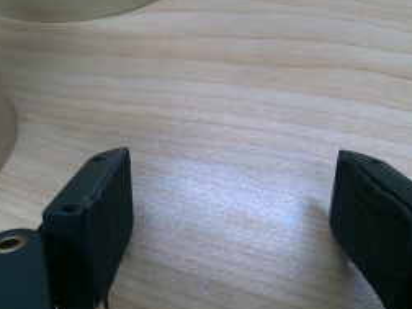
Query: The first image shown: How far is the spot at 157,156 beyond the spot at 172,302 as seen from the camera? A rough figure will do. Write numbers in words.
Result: two centimetres
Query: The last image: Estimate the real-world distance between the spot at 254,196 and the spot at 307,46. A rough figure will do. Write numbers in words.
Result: seven centimetres
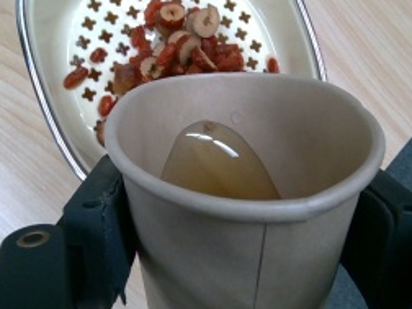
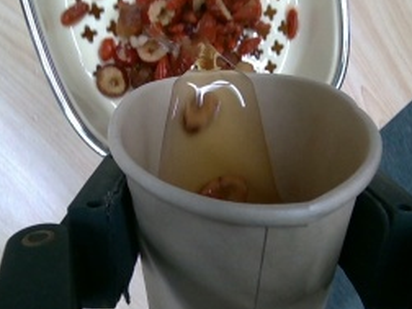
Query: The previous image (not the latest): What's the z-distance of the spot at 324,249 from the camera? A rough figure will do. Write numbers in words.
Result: seven centimetres
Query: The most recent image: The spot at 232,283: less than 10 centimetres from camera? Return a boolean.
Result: true
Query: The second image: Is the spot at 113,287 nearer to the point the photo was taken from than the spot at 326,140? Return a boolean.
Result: true
